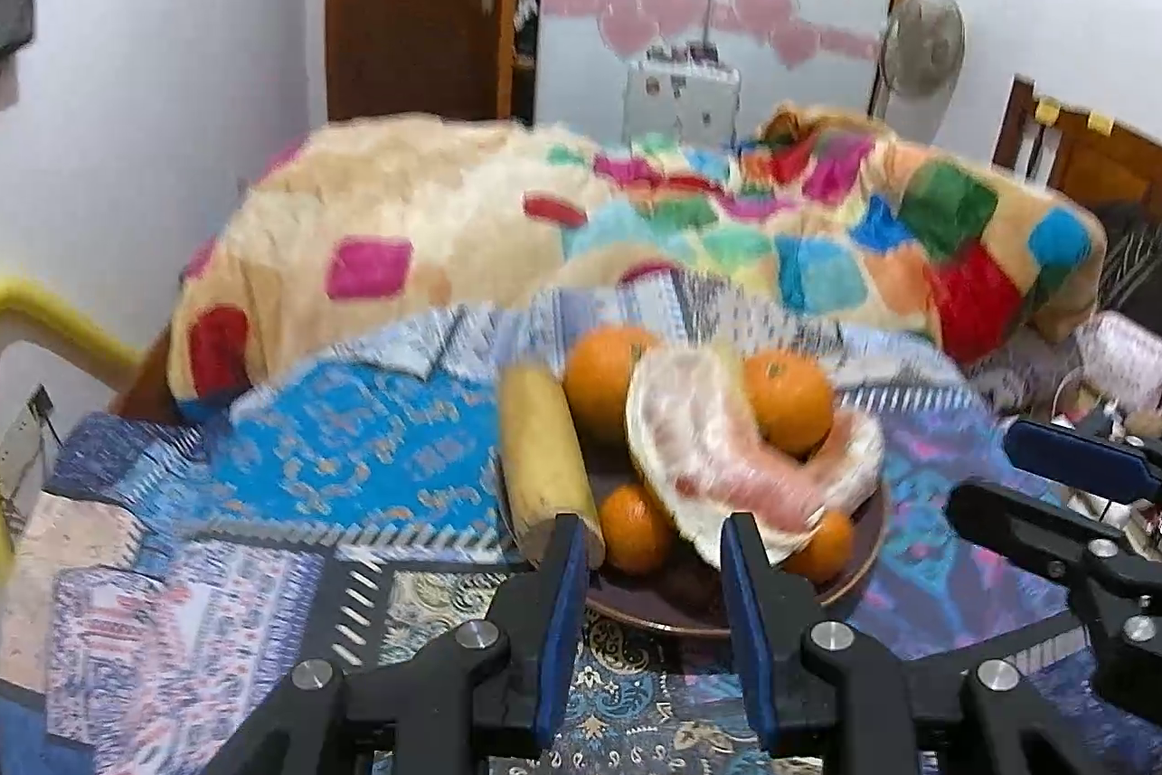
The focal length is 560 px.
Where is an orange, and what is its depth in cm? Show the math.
Pixel: (788, 392)
Edge pixels: (773, 351), (812, 449)
Size in pixels = sqrt((812 - 773)**2 + (449 - 351)**2) = 105 px
Physical size ~ 5.7 cm
Distance = focal length * physical size / size in pixels = 560 * 5.7 / 105 = 30.4 cm
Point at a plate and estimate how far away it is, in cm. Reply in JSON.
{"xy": [678, 600], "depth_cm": 21.9}
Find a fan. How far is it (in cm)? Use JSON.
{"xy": [924, 41], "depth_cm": 138.4}
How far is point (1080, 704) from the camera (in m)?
0.178
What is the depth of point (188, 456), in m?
0.406
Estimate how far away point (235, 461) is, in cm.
26.4
